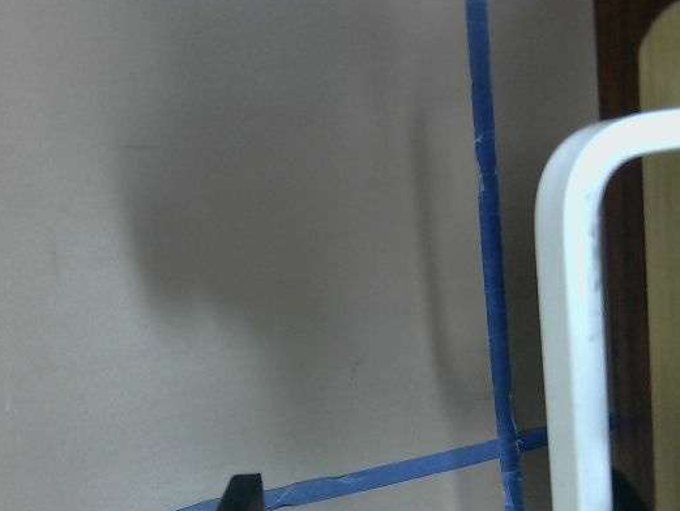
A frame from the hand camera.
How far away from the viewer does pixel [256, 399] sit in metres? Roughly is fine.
0.28 m

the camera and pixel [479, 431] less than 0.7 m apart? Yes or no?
yes

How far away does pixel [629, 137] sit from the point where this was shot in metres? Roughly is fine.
0.15 m

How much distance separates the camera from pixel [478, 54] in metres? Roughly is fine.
0.27 m

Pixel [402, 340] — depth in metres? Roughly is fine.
0.28 m

